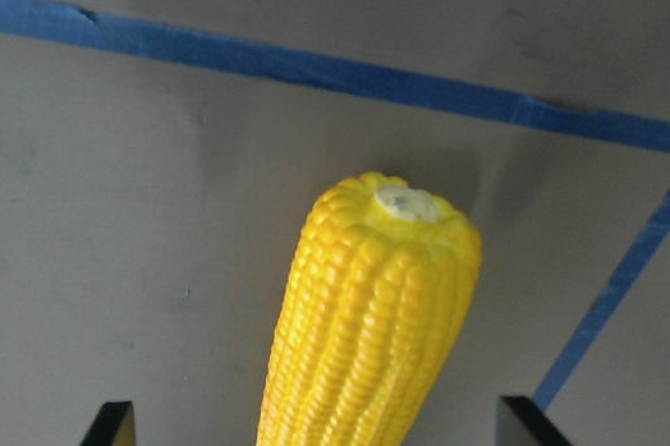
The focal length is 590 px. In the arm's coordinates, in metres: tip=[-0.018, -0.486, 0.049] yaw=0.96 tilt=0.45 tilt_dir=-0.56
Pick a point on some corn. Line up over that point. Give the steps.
Corn: pixel (384, 271)
Going straight down, the gripper lands at: (305, 372)
Error right in the picture ≈ 0.019 m
Error up in the picture ≈ 0.039 m
Picture right, in the arm's axes = (cos(yaw), sin(yaw)) = (cos(0.96), sin(0.96)) = (0.574, 0.819)
Picture up, in the arm's axes = (-sin(yaw), cos(yaw)) = (-0.819, 0.574)
Move = error right * picture right + error up * picture up = 0.019 * (0.574, 0.819) + 0.039 * (-0.819, 0.574) = (-0.021, 0.038) m
Goal = tip + move = (-0.018, -0.486) + (-0.021, 0.038) = (-0.039, -0.448) m
Distance to move = sqrt((-0.021)^2 + 0.038^2) = 0.043 m
Lined up before moving (within 0.02 m)? 0.043 >= 0.02, so no
